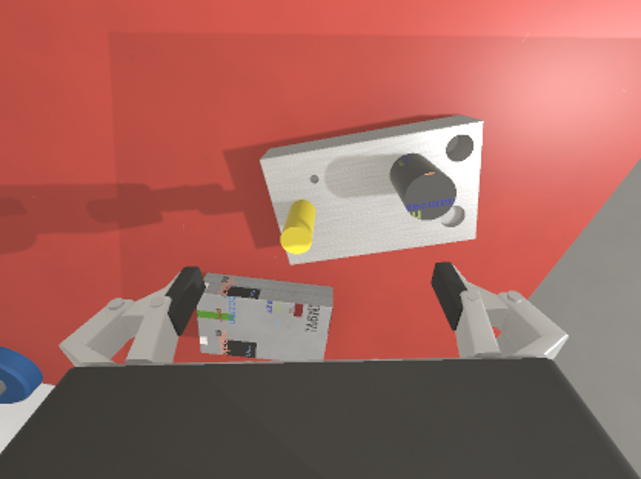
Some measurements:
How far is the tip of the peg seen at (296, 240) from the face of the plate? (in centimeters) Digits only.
4
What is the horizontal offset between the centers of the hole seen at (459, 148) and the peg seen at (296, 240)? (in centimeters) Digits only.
12
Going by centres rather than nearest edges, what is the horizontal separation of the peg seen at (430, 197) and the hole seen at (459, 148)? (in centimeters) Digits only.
4
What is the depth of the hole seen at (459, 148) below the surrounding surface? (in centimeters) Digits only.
3
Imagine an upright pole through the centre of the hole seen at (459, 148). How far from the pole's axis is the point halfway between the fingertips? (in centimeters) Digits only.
10
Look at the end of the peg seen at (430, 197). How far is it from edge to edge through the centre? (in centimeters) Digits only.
3
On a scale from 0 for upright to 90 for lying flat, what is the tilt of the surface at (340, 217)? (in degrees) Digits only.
90
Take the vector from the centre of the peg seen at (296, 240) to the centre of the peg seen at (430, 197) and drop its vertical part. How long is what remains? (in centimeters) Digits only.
9
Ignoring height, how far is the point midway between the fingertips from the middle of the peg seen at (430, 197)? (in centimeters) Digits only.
6
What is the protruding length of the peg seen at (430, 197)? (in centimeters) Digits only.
5
